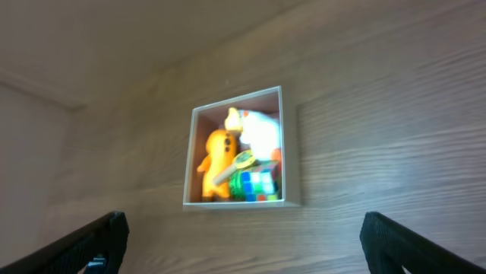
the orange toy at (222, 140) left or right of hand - left
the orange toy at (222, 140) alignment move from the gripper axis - 39 millimeters left, 137 millimeters down
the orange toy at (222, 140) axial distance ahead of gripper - 365 millimeters
